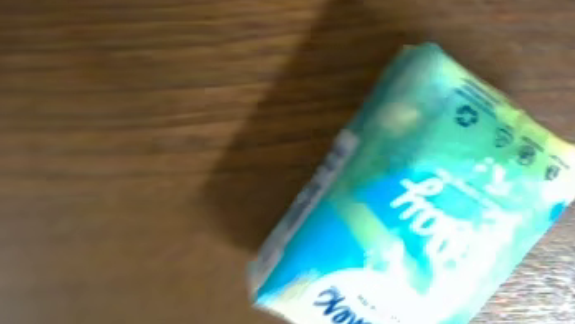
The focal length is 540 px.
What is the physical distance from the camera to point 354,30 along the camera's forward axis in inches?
5.76

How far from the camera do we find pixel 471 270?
13.0 cm

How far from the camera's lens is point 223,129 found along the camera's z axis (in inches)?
5.94

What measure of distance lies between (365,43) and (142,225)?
0.082m

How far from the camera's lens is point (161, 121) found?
5.90 inches

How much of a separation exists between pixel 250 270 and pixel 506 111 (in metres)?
0.081

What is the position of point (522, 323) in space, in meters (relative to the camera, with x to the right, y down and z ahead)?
(0.073, 0.050, 0.168)

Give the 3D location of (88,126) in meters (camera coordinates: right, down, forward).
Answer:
(-0.057, -0.010, 0.149)

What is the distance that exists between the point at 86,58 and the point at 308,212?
73 millimetres

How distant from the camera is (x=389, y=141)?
0.415ft

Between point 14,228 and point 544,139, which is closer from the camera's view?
point 544,139

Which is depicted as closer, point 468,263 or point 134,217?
point 468,263

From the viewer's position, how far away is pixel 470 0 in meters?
0.146

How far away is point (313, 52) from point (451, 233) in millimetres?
60

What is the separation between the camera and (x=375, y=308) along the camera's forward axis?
131mm

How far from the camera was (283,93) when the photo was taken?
0.149 meters

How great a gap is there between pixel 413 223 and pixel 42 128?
10.4 centimetres

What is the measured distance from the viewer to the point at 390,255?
0.127 metres

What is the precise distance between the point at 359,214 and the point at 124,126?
7.0 cm

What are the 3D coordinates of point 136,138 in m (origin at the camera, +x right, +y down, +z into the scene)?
(-0.043, -0.007, 0.150)

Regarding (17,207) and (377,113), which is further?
(17,207)
